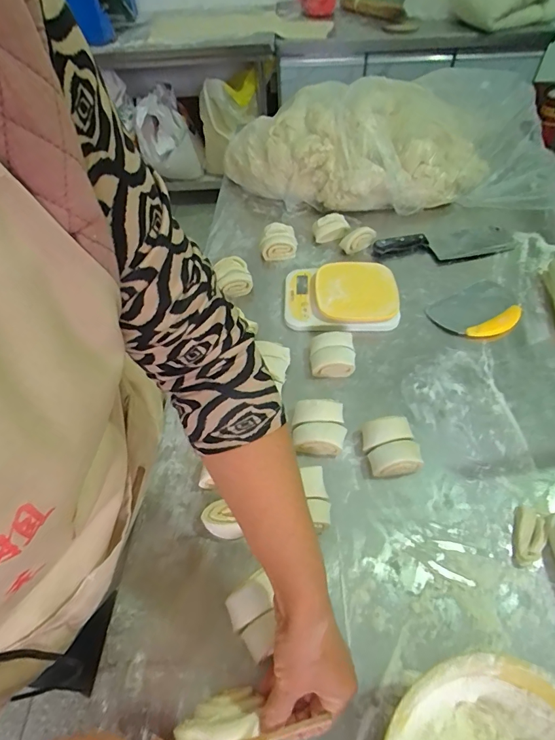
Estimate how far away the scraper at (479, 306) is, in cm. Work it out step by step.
Edges: (438, 327), (510, 294)
True size across the line of sight ≈ 13.9 cm
Size in pixels = √((510 − 438)² + (327 − 294)²) = 79 px
Focal length ≈ 400 px
Distance from the camera = focal length × true size ÷ size in pixels = 400 × 13.9 ÷ 79 = 70.4 cm
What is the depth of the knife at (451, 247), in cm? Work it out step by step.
Edges: (371, 254), (513, 240)
True size across the line of sight ≈ 28.3 cm
Size in pixels = √((513 − 371)² + (254 − 240)²) = 143 px
Distance from the camera = focal length × true size ÷ size in pixels = 400 × 28.3 ÷ 143 = 79.2 cm
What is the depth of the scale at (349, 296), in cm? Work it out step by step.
Edges: (284, 298), (400, 298)
True size across the line of sight ≈ 20.8 cm
Size in pixels = 400 − 284 = 116 px
Distance from the camera = focal length × true size ÷ size in pixels = 400 × 20.8 ÷ 116 = 71.7 cm
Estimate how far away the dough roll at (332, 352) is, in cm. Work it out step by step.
Edges: (332, 331), (332, 378)
True size across the line of sight ≈ 7.5 cm
Size in pixels = 378 − 331 = 47 px
Distance from the camera = focal length × true size ÷ size in pixels = 400 × 7.5 ÷ 47 = 63.8 cm
